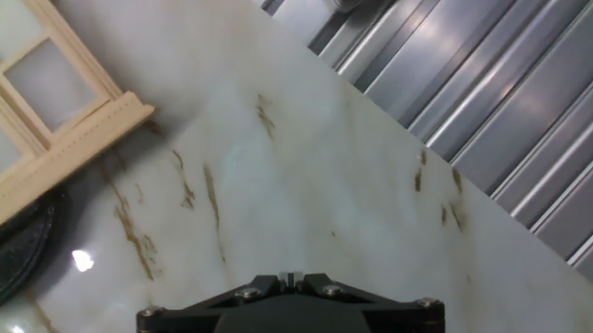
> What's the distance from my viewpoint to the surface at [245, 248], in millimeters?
The camera is 310 millimeters from the surface at [245, 248].
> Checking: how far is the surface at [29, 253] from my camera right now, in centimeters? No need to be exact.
It's 29 centimeters away.
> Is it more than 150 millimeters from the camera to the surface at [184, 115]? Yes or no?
Yes.
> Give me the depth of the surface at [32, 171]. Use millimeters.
Approximately 284 millimeters.
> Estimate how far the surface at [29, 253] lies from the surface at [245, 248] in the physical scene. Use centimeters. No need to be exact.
Close to 14 centimeters.
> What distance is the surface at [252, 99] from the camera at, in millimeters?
Close to 295 millimeters.
